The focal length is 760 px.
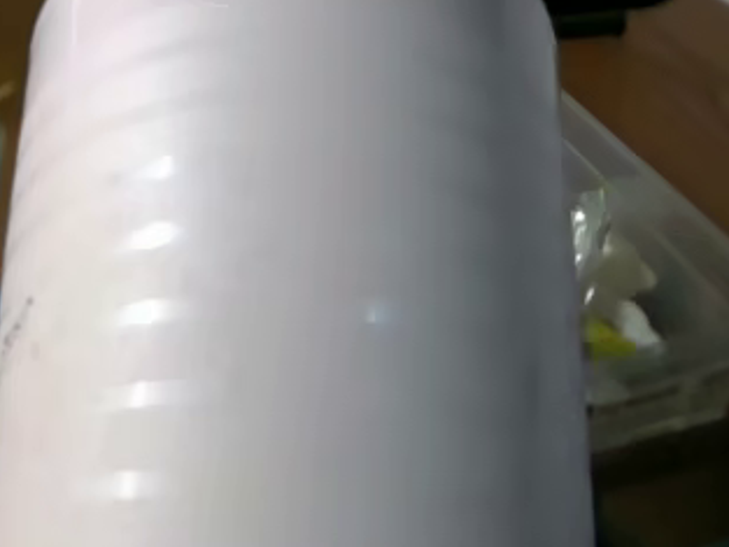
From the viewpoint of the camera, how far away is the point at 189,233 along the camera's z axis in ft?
0.239

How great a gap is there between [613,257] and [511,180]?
42.4cm

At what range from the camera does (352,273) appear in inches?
2.88

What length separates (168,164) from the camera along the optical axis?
7.5 centimetres

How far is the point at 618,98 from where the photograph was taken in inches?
28.57

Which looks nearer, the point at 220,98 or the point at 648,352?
the point at 220,98

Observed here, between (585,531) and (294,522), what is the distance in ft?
0.121

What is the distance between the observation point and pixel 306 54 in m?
0.079

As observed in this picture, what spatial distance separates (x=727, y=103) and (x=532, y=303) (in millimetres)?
691

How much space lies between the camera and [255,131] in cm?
7.6

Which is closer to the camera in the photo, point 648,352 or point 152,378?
point 152,378

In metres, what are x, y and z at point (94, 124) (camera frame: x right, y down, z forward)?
(-0.030, -0.017, 0.080)

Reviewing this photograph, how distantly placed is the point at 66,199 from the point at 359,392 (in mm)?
39

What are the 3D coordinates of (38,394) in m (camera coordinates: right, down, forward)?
(-0.034, 0.013, 0.074)

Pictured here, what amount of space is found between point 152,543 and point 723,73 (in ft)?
2.531

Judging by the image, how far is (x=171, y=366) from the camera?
0.227 ft

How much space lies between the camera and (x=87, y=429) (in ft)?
0.228

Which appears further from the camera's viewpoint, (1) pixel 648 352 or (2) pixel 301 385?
(1) pixel 648 352

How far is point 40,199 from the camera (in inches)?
3.28

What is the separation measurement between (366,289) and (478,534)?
0.081ft

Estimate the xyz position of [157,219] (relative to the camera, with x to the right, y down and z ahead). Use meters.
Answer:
(-0.021, -0.005, 0.074)
